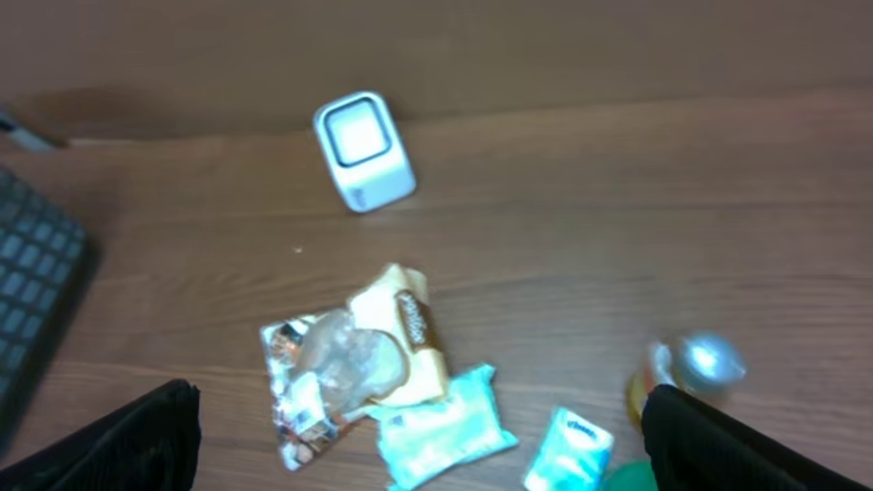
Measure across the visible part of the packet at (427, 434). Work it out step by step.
Physical span: about 11.8 cm
Opposite edges: (381, 453), (496, 407)
Span in the image = sqrt((496 - 381)^2 + (453 - 407)^2) = 124 px
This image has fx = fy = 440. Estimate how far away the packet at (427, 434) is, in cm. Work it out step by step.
Distance from the camera = focal length * physical span / span in the image = 440 * 11.8 / 124 = 41.9 cm
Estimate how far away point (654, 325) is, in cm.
43.5
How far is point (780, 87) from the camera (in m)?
0.536
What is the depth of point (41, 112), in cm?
76.0
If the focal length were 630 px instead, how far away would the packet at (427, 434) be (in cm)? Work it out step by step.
Distance from the camera = focal length * physical span / span in the image = 630 * 11.8 / 124 = 60.0 cm
